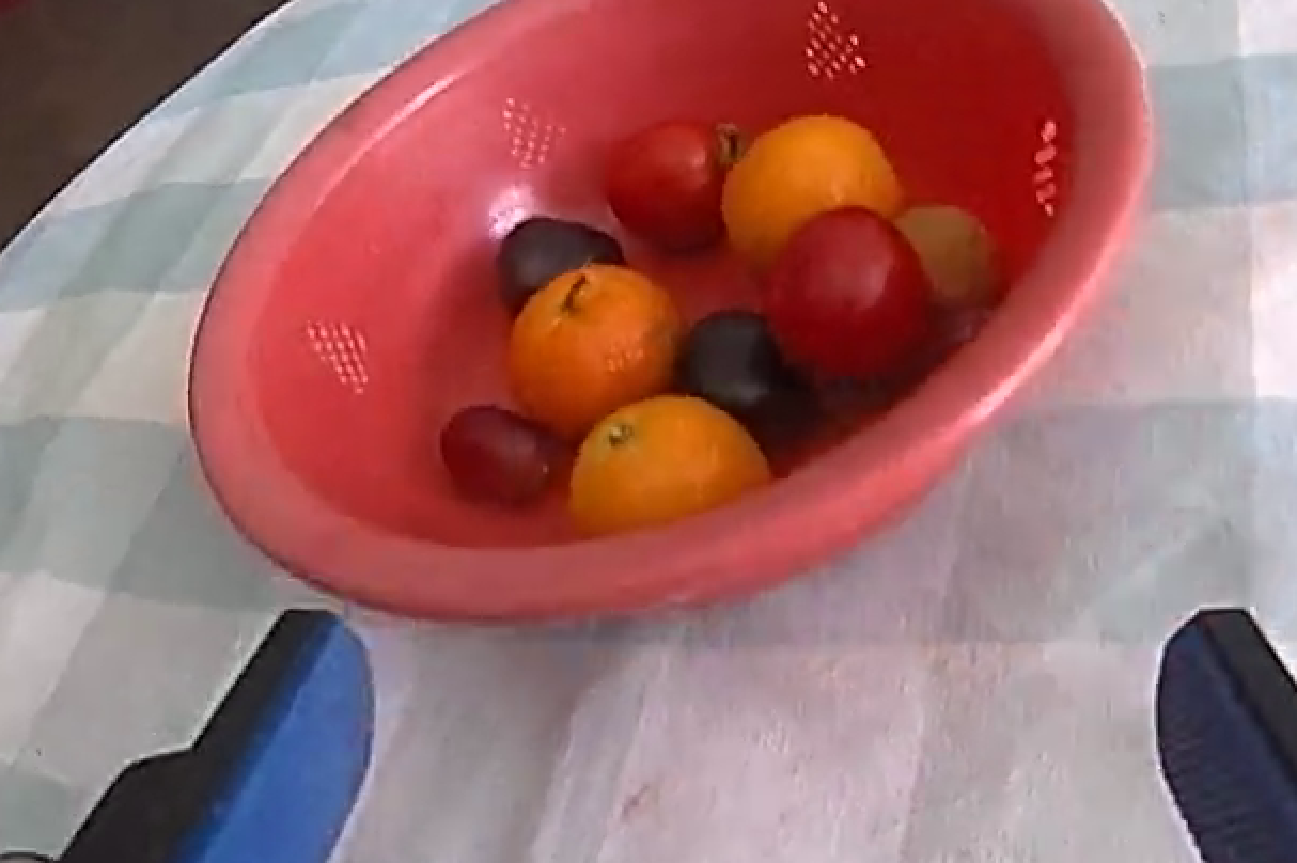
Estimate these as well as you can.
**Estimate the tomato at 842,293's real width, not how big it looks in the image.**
Approximately 3.0 centimetres.

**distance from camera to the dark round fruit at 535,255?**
Approximately 29.7 centimetres.

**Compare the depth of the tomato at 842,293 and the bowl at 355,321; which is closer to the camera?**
The tomato.

